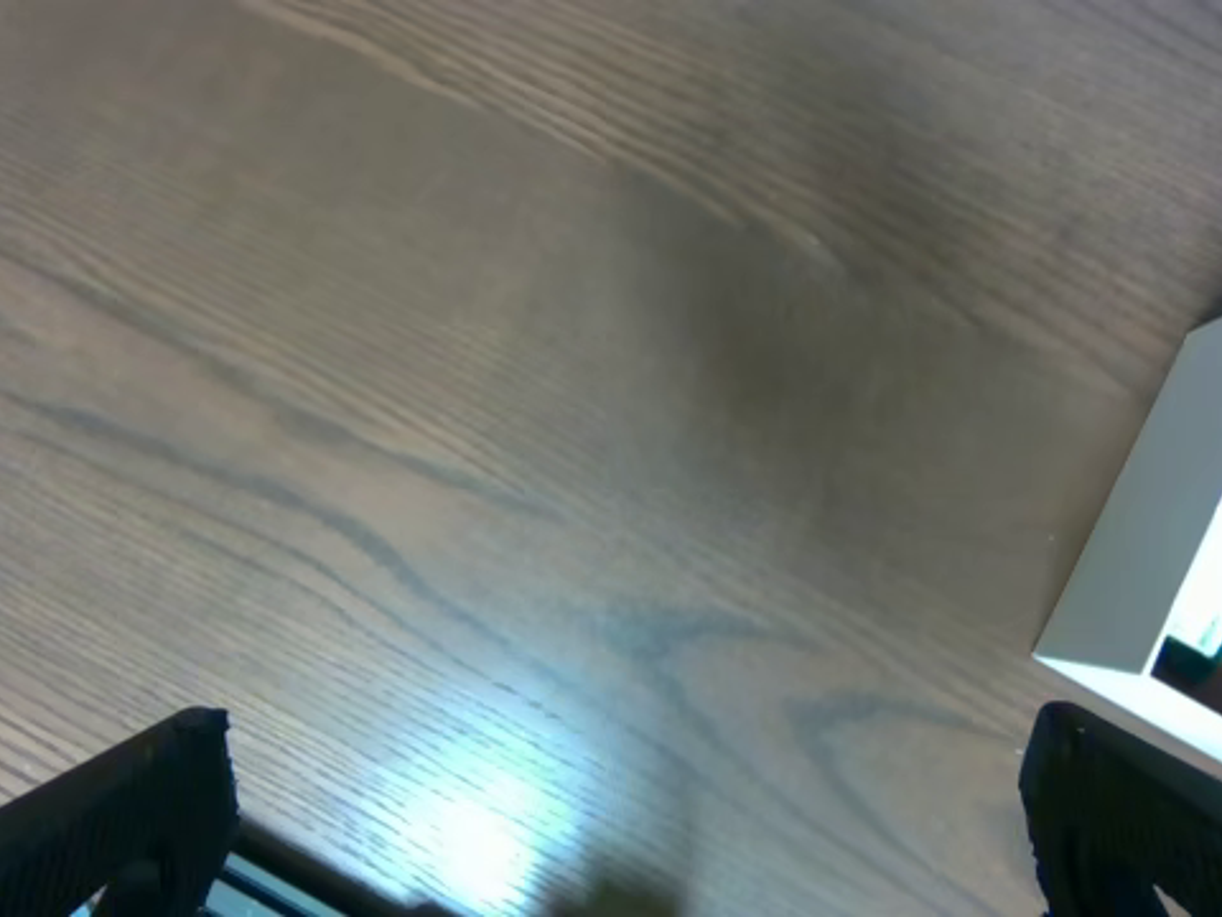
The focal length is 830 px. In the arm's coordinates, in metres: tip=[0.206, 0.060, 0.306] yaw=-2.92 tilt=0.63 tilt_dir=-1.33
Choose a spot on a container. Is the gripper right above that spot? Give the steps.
Container: at (1129, 548)
Spot straight below the gripper: (614, 639)
Error right in the picture ≈ 0.230 m
Error up in the picture ≈ 0.044 m
Picture right, in the arm's axes = (cos(yaw), sin(yaw)) = (cos(-2.92), sin(-2.92)) = (-0.976, -0.220)
Picture up, in the arm's axes = (-sin(yaw), cos(yaw)) = (0.220, -0.976)
Move = error right · picture right + error up · picture up = 0.230 · (-0.976, -0.220) + 0.044 · (0.220, -0.976) = (-0.215, -0.094) m
Target = tip + move = (0.206, 0.060) + (-0.215, -0.094) = (-0.009, -0.034) m
Length of the move = √((-0.215)² + (-0.094)²) = 0.235 m
Lined up (within 0.02 m)? 0.235 ≥ 0.02, so no
